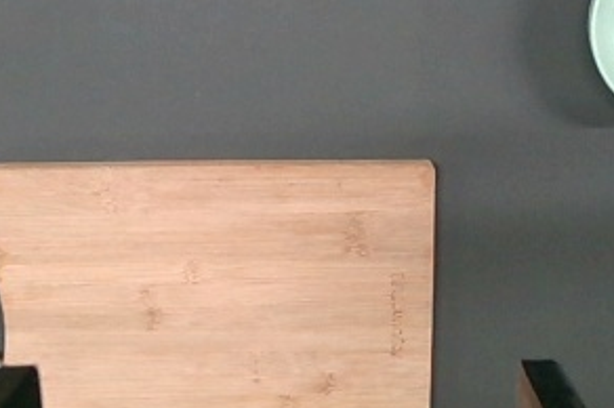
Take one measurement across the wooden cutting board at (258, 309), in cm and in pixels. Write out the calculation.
Actual size: about 32.5 cm
Opposite edges: (3, 309), (432, 309)
Size in pixels = 432 - 3 = 429 px
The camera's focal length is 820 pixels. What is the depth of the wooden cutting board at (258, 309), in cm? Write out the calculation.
Depth = focal length * actual size / size in pixels = 820 * 32.5 / 429 = 62.1 cm
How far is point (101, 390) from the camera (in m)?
0.631
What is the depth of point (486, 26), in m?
0.586
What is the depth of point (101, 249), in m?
0.605
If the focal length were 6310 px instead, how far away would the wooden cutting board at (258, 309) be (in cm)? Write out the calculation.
Depth = focal length * actual size / size in pixels = 6310 * 32.5 / 429 = 478.0 cm
